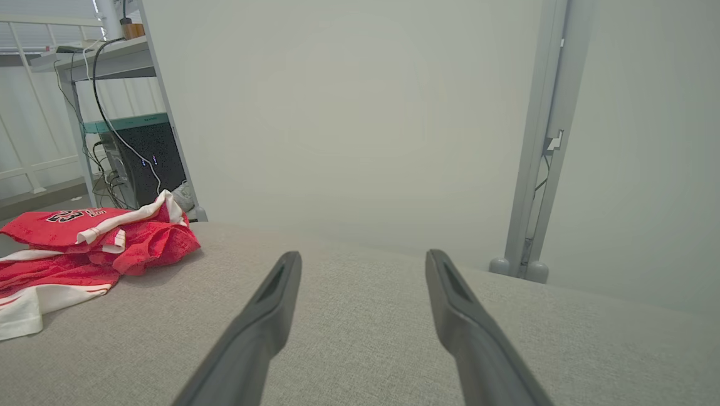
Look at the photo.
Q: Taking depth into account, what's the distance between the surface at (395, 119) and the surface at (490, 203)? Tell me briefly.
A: Somewhere around 259 mm.
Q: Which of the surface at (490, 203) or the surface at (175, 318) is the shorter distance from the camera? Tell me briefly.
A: Closer: the surface at (175, 318)
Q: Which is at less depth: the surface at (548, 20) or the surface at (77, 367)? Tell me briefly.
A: the surface at (77, 367)
